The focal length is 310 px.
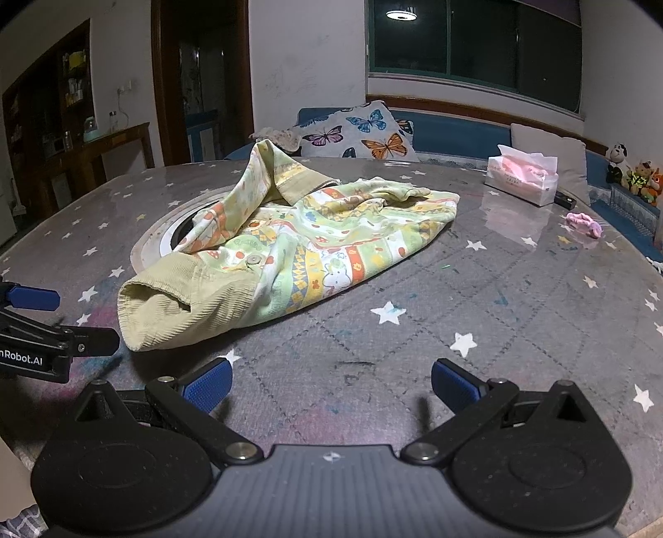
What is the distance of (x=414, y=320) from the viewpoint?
8.52 inches

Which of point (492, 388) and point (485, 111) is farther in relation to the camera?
point (485, 111)

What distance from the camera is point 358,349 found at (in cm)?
19.5

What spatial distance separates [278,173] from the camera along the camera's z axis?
1.293 feet

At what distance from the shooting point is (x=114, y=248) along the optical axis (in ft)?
1.061

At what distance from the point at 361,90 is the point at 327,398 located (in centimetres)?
208.3

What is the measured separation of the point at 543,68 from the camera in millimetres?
1733

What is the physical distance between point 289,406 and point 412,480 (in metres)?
0.125

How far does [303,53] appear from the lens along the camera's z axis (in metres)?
1.603

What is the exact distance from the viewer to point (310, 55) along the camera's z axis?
161.3cm

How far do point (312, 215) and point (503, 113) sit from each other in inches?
93.59

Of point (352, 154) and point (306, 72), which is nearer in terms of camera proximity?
point (352, 154)

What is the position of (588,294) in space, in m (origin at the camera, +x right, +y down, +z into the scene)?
(0.260, 0.007, 0.232)

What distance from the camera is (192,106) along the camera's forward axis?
3.107m

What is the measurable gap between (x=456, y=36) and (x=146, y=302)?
9.649ft

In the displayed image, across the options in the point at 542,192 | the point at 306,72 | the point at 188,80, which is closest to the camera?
the point at 542,192

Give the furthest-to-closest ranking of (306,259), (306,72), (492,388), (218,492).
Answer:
1. (306,72)
2. (306,259)
3. (492,388)
4. (218,492)

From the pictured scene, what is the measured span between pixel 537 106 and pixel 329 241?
9.121 feet

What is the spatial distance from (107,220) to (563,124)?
313.9 centimetres

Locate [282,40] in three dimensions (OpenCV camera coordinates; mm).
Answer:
(-330, -1651, 1552)

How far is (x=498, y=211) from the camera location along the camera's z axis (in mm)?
397

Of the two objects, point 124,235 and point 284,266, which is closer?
point 284,266

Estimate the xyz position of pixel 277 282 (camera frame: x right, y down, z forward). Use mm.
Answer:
(-37, -3, 207)
